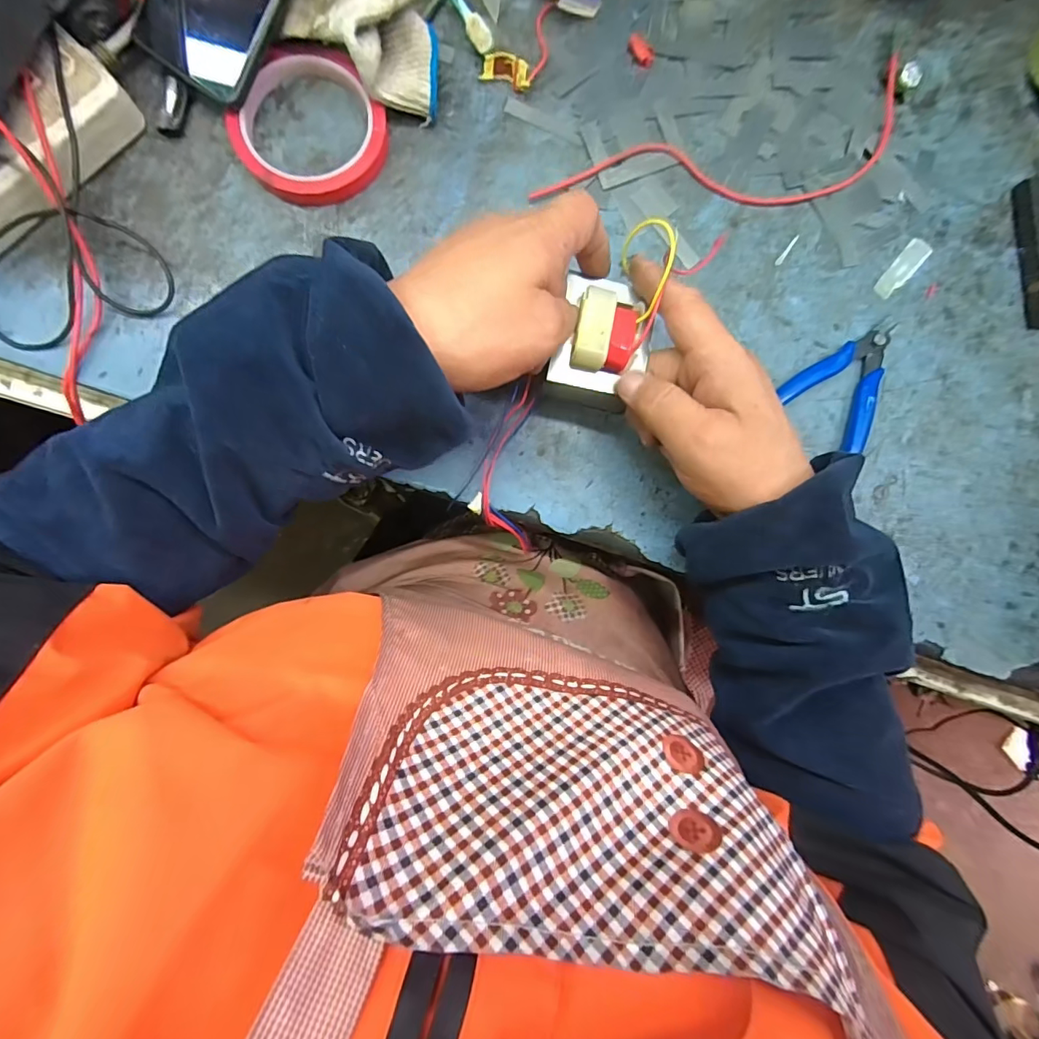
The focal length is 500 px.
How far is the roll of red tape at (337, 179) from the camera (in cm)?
32.1
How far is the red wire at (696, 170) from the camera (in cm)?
34.3
